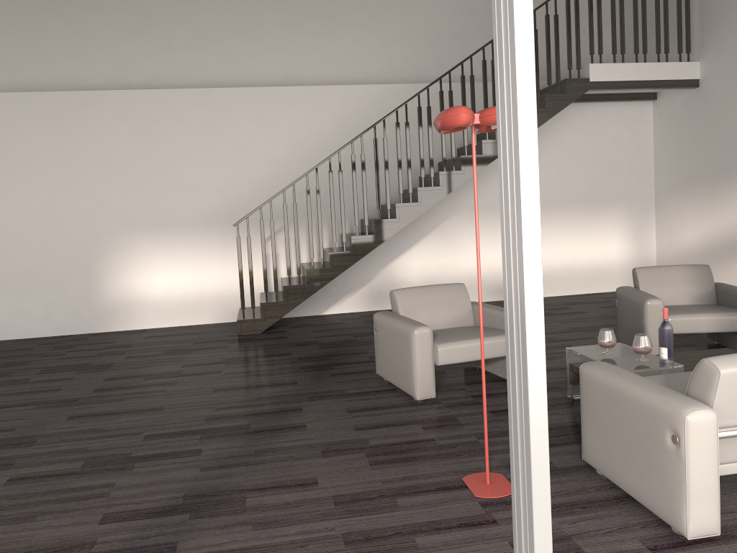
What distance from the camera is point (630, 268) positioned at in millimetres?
9173

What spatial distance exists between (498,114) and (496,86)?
0.08 meters

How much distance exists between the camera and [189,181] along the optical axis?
8.10 metres

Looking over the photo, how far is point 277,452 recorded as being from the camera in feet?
12.0

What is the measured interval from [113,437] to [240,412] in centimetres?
83

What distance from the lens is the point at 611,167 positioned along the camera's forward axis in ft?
29.6

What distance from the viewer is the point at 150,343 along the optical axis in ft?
23.3

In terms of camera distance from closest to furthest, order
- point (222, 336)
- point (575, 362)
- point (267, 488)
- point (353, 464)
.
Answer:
point (267, 488) < point (353, 464) < point (575, 362) < point (222, 336)

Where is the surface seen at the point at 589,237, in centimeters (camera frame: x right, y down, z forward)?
(313, -21, 904)

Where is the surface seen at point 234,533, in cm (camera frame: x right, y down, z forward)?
(-58, 121, 274)

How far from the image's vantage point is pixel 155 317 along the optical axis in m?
8.13

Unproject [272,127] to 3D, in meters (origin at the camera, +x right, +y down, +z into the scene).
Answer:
(-1.24, -1.60, 8.23)

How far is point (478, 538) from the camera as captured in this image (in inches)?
102

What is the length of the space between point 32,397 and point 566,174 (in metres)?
7.04

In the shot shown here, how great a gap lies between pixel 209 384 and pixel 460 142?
500 centimetres

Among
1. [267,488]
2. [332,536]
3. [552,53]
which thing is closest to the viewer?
[332,536]

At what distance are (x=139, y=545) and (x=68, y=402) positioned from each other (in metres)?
2.60

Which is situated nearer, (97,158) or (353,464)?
(353,464)

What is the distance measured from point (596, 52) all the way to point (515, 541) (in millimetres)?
9486

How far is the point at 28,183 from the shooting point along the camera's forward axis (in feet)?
25.6

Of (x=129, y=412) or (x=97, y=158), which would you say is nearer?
(x=129, y=412)

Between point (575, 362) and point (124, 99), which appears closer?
point (575, 362)

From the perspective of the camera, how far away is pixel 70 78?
8.73 m
